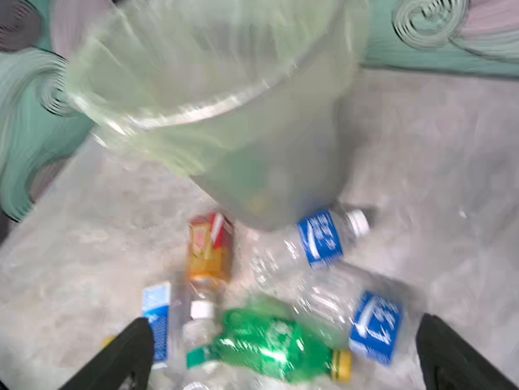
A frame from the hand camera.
Projected onto the approach axis, the distance from the fingertips to the green bottle near (261, 342) comes to 14.8 centimeters.
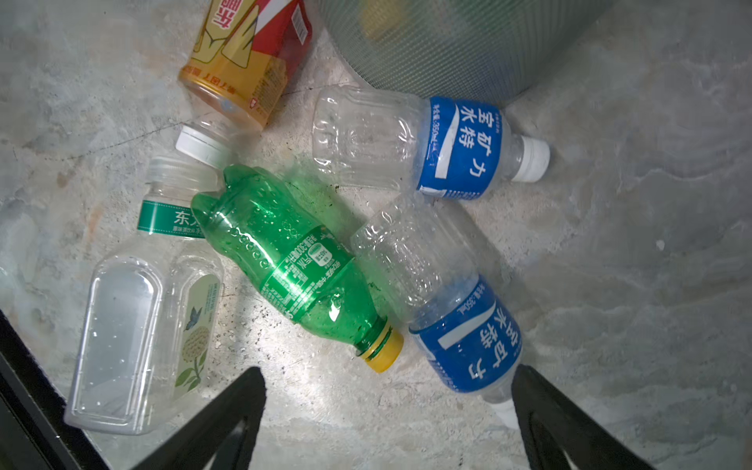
Projected onto the approach axis, the distance from the fingertips to the blue-labelled bottle near (413, 253) comes to 7.6 centimeters.
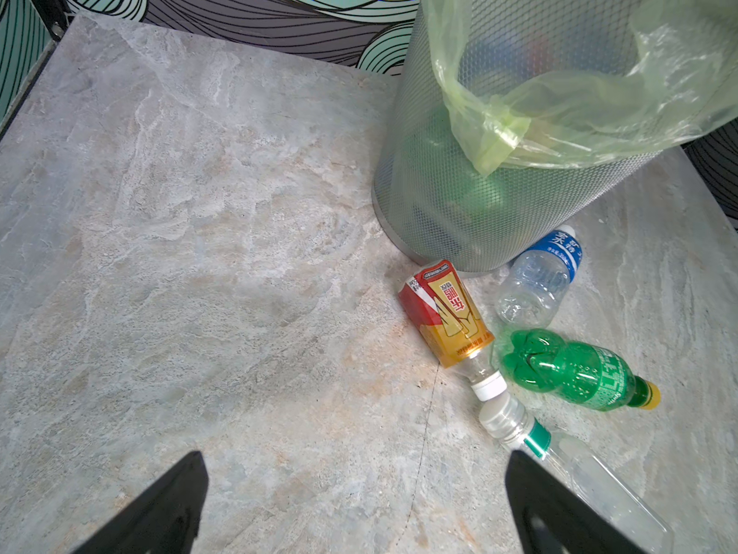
Projected onto the approach axis, the distance from the fingertips to the white cap near (490, 387) comes to 15.9 centimeters.
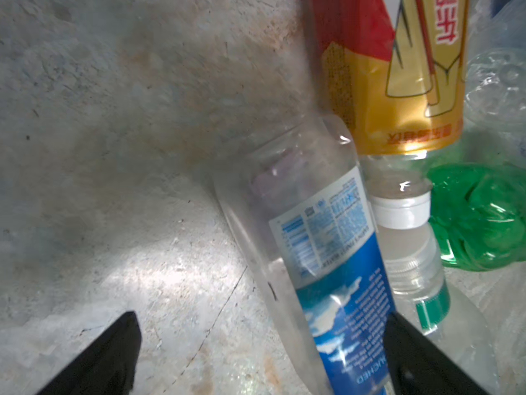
Projected onto the approach axis, the distance from the fingertips to the green bottle near (503, 209) comes to 6.3 centimeters.
